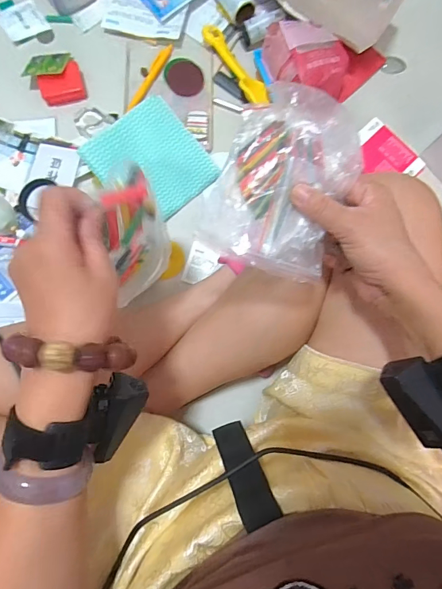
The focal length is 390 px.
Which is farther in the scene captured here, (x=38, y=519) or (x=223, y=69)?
(x=223, y=69)

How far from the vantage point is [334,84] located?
57.0 cm

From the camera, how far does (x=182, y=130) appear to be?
1.841 feet

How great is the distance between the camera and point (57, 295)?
0.256 m

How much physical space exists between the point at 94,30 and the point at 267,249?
1.755 feet

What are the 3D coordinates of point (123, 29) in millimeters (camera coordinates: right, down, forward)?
(-153, -414, 608)

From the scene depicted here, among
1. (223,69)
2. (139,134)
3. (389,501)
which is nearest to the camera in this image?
(389,501)

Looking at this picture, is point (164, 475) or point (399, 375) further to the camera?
point (164, 475)

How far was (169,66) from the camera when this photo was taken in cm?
60.5

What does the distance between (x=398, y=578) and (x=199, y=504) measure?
0.189 meters

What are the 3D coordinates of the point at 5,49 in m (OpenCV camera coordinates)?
(-0.331, -0.377, 0.598)

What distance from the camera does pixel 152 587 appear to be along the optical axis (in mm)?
306

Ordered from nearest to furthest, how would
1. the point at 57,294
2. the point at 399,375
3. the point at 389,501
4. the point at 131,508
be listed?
the point at 57,294 → the point at 399,375 → the point at 389,501 → the point at 131,508

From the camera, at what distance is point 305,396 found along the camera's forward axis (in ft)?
1.346

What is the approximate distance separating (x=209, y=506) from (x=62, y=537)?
0.413 ft

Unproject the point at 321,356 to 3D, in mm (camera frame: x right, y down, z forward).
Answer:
(103, 64, 401)

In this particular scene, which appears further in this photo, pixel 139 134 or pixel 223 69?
pixel 223 69

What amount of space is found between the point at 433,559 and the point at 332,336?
0.700 feet

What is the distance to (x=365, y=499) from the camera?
0.325 metres

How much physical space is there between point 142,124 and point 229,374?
37.0 centimetres

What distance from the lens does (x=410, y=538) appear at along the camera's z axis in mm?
221

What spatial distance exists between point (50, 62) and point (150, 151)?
20.7cm

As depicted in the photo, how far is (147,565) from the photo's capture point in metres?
0.328
